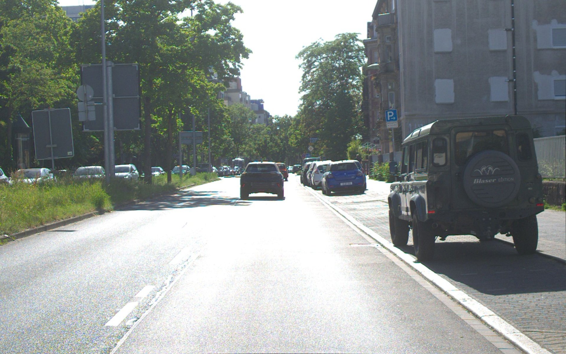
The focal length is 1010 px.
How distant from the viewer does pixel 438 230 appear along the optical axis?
47.6 feet

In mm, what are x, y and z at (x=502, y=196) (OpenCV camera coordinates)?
(3024, 313, 13793)

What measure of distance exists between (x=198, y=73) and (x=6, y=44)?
43.5 ft

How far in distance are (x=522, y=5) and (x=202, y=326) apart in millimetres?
66814

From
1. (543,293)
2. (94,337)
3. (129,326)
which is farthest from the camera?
(543,293)

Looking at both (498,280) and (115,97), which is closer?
(498,280)

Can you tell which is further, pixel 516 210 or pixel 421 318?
pixel 516 210

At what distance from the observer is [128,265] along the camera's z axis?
48.2 ft

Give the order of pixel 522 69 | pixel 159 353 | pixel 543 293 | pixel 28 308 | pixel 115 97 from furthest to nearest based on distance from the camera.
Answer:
1. pixel 522 69
2. pixel 115 97
3. pixel 543 293
4. pixel 28 308
5. pixel 159 353

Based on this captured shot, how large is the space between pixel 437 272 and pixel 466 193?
1237 millimetres

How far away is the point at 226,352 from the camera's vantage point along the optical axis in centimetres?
802

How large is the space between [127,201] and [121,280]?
2110cm

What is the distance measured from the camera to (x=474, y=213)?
14.0 meters

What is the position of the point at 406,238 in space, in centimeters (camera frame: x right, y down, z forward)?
(216, 111, 1746)

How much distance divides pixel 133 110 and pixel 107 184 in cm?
1076

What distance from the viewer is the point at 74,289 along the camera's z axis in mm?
12005

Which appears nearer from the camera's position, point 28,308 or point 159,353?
point 159,353

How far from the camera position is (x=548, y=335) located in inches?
337

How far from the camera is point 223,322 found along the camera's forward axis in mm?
9329

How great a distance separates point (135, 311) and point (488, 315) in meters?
3.48

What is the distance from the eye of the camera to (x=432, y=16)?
238 ft

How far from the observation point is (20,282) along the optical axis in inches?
498

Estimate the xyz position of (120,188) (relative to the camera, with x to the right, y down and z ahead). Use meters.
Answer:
(-5.48, 0.50, 34.49)
